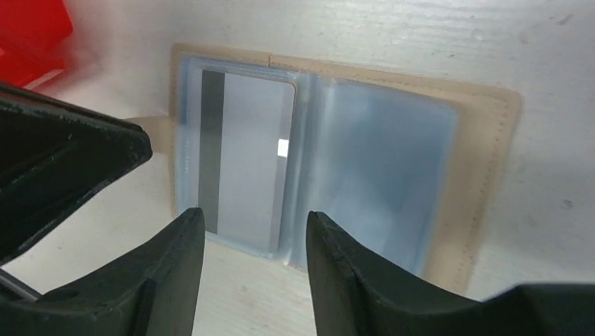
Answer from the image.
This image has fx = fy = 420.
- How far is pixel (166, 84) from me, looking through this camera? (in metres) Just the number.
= 0.223
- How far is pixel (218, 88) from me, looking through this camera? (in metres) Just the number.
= 0.208
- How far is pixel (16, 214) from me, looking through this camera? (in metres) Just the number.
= 0.146
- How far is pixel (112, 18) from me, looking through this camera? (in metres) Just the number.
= 0.226
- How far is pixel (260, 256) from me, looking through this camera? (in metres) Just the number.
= 0.229
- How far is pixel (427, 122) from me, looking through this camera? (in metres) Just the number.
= 0.166
